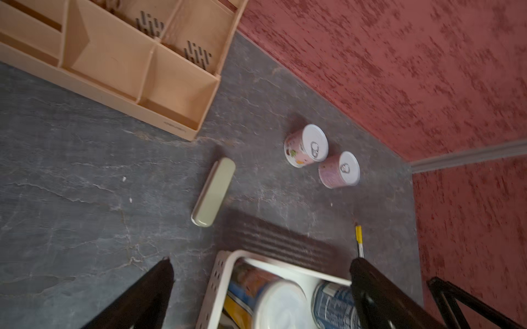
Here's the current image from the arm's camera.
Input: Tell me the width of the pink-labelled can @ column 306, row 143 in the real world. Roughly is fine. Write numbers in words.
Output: ninety-six millimetres
